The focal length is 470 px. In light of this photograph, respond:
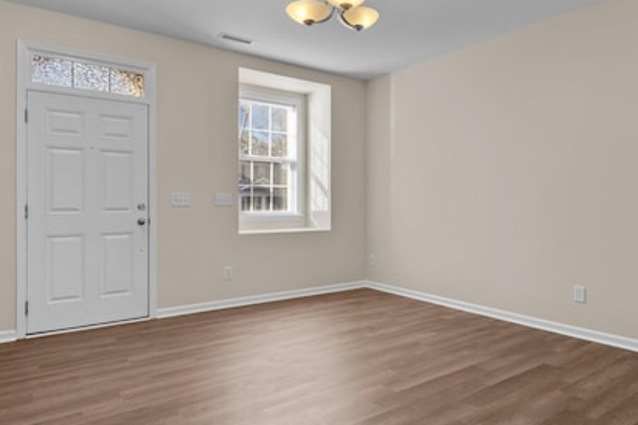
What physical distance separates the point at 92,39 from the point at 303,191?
277 centimetres

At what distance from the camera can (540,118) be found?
3956 millimetres

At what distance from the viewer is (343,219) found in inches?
236

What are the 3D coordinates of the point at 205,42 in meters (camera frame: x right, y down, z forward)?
(-1.11, -1.70, 4.87)

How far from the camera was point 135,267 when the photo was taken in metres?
4.70

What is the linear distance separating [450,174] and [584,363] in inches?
92.7

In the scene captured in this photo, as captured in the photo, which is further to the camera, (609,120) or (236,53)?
(236,53)

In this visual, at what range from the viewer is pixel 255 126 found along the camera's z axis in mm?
5826

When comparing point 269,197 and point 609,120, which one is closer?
point 609,120

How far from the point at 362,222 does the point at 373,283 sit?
0.79 meters

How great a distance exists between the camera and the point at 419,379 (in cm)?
294

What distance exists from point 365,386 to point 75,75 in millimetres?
3634

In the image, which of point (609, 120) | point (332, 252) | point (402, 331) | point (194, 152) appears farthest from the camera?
point (332, 252)

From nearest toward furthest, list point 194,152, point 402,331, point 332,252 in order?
point 402,331 → point 194,152 → point 332,252

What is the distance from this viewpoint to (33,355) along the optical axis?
376cm

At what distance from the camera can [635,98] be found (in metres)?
3.25

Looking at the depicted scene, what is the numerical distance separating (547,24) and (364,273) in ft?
12.0

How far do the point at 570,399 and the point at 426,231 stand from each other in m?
2.84

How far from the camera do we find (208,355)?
141 inches

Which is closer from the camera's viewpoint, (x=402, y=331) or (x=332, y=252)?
(x=402, y=331)

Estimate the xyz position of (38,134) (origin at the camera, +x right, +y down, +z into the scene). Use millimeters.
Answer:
(-2300, -660, 4253)

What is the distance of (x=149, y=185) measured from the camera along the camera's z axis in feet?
15.5

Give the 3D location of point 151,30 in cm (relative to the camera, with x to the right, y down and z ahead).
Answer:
(-153, -171, 460)
